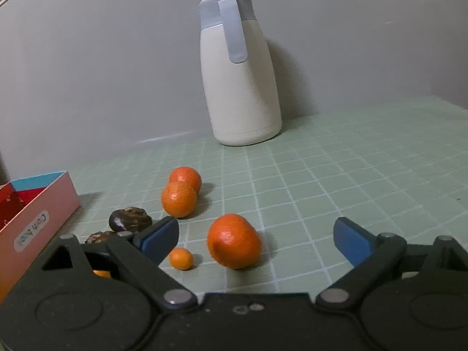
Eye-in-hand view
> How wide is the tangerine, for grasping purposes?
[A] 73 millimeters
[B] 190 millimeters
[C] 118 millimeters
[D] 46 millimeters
[D]
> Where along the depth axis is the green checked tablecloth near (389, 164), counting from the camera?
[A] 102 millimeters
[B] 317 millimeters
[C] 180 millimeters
[B]
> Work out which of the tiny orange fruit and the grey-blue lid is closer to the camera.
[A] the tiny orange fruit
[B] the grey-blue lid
[A]
